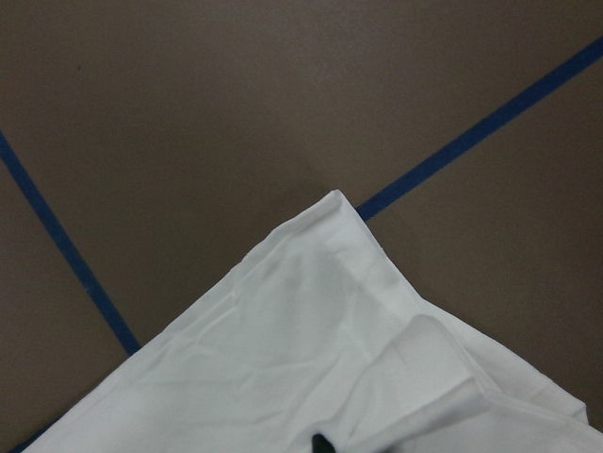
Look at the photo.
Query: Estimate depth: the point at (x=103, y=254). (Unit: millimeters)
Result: 271mm
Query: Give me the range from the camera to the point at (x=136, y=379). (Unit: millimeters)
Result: 258mm
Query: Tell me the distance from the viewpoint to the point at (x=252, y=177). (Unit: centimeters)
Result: 26.6cm
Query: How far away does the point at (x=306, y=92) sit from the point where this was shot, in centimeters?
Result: 26.5cm
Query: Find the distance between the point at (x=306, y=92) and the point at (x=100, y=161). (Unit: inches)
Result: 5.4in
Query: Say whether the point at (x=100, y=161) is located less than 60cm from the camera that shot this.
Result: yes
